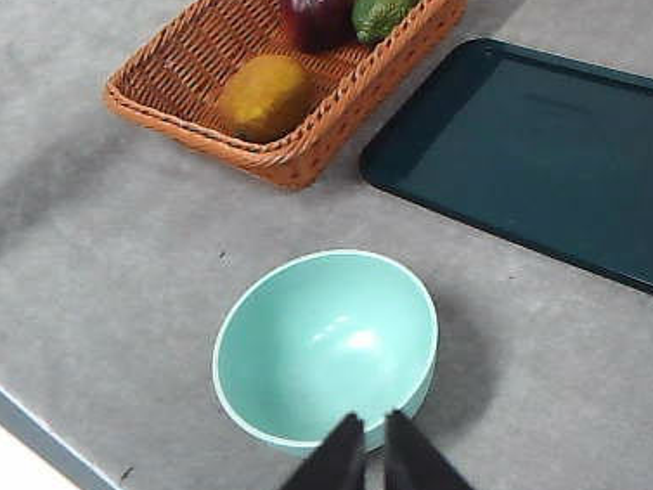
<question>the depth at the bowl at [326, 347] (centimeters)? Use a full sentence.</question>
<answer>The estimated depth of the bowl at [326, 347] from the camera is 45 centimeters.</answer>
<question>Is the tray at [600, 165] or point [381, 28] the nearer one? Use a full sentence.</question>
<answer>In this photo, of the tray at [600, 165] and point [381, 28], the one closer to the camera is the tray at [600, 165].</answer>
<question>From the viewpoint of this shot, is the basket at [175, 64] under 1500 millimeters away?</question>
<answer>yep</answer>
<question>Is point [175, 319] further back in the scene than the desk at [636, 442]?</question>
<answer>yep</answer>
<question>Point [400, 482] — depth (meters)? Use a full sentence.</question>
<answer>From the lens, point [400, 482] is about 0.10 meters away.</answer>
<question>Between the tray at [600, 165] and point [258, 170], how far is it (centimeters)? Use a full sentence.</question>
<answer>Point [258, 170] and the tray at [600, 165] are 23 centimeters apart.</answer>
